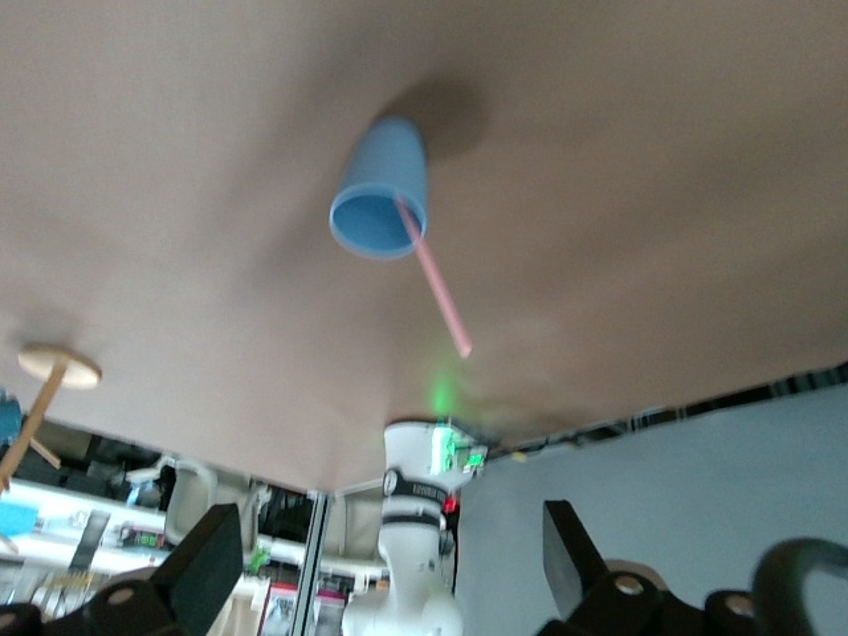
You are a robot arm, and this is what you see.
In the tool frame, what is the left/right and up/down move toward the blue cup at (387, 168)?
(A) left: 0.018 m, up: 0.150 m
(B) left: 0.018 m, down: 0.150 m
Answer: A
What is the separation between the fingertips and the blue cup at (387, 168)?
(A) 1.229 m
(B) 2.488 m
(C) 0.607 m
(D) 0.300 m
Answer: D
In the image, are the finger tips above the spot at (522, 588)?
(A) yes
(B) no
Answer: A
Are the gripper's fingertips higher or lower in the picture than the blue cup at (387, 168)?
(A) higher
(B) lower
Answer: B
